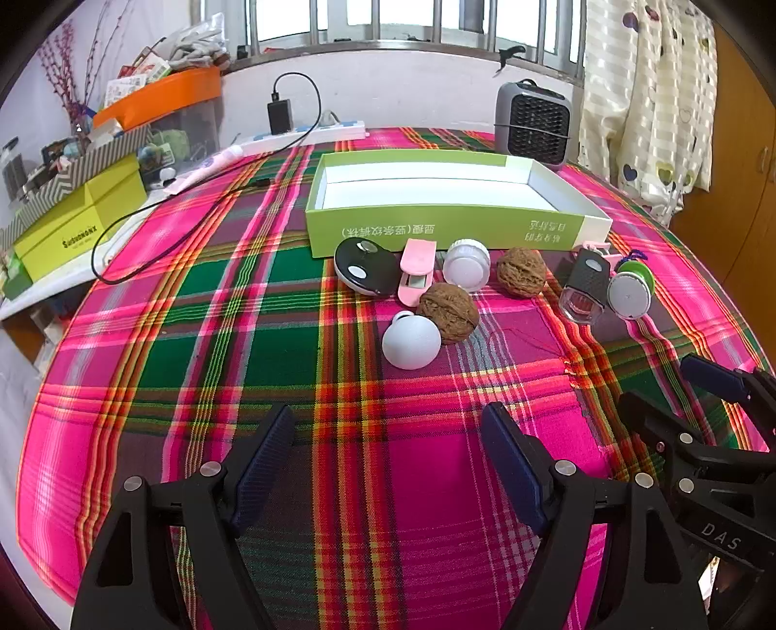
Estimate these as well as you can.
right or left: to end up in the horizontal centre of the frame, which way does the green-and-white spool move?
Left.

Compared to the white round cap @ (467,264), is the power strip more to the left or to the right in this photo?
Left.

Against the grey heater, is the black oval remote down or up in the picture?
Down.

Does the white round cap @ (467,264) lie closer to the camera than the grey heater, or farther from it?
Closer.

Is the open green box @ (451,228) supposed to come closer to the camera or go farther from the camera to get to the grey heater?
Farther.

Compared to the power strip, is the green-and-white spool down or up on screen?
Down.

Judging by the photo, is the power strip more to the left or more to the right than the black rectangular lamp?
Left.

